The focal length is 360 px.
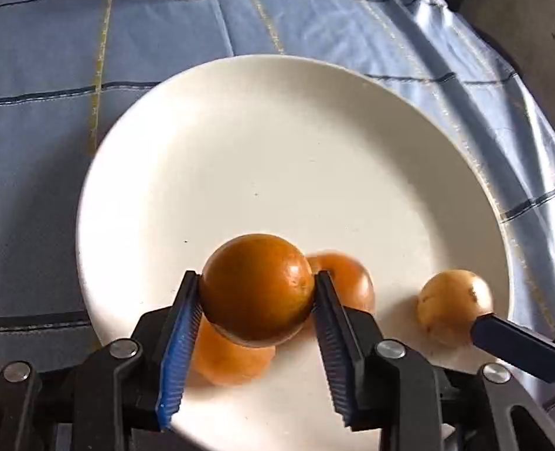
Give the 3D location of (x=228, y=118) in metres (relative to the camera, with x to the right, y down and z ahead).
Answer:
(-0.031, -0.068, 0.222)

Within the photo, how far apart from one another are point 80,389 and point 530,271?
1.051 ft

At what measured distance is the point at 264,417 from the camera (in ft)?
0.487

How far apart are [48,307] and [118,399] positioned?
0.127 metres

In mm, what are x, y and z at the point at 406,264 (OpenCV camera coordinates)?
(82, 25, 219)

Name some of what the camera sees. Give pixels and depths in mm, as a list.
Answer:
- white plate (320,135): 247 mm
- orange (256,289): 104 mm

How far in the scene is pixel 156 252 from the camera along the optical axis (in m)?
0.176

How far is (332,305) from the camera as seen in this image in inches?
4.04

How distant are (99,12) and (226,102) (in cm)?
19.0

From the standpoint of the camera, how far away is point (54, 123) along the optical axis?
0.670 feet

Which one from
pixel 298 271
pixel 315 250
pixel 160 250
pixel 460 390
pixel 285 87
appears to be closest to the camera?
pixel 460 390

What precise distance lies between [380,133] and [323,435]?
20.5 centimetres

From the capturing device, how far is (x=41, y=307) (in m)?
0.155

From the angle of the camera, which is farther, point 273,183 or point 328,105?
point 328,105

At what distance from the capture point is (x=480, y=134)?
30.9 centimetres

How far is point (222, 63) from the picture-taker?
0.214 meters

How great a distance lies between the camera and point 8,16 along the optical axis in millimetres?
241

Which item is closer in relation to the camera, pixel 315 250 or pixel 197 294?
pixel 197 294
